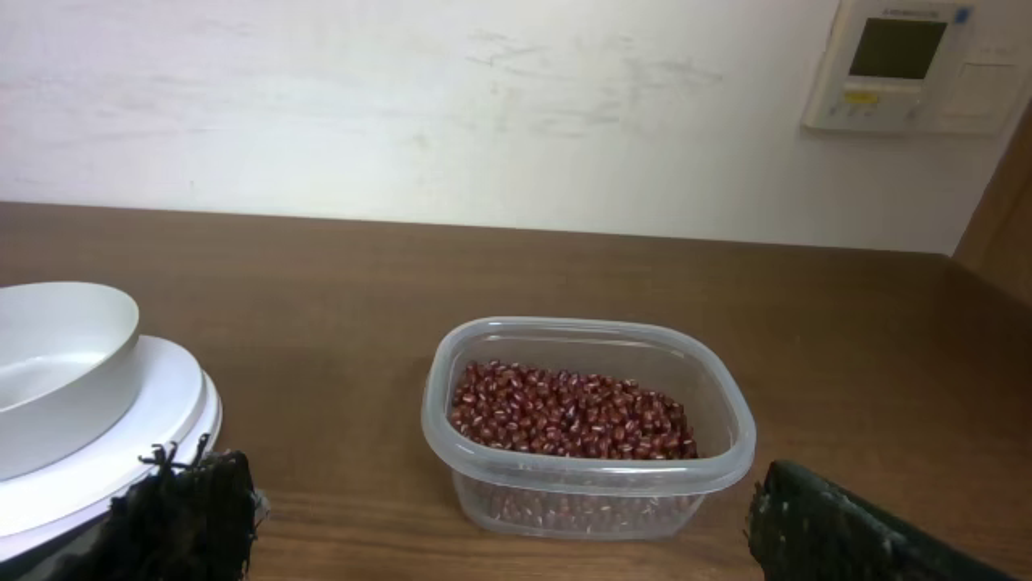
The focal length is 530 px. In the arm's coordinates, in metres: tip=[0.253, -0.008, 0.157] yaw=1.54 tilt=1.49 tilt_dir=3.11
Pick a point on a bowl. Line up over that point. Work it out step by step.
Bowl: pixel (70, 321)
Going straight down, the gripper lands: below the image
Gap right in the image ≈ -0.252 m
Gap up in the image ≈ 0.185 m
Image right, in the arm's axes = (cos(yaw), sin(yaw)) = (cos(1.54), sin(1.54)) = (0.031, 1.000)
Image up, in the arm's axes = (-sin(yaw), cos(yaw)) = (-1.000, 0.031)
Move = gap right × image right + gap up × image up = -0.252 × (0.031, 1.000) + 0.185 × (-1.000, 0.031) = (-0.193, -0.246) m
Goal = tip + move = (0.253, -0.008) + (-0.193, -0.246) = (0.060, -0.254) m
Length of the move = √((-0.193)² + (-0.246)²) = 0.313 m
Lined up already (within 0.02 m)? 0.313 ≥ 0.02, so no
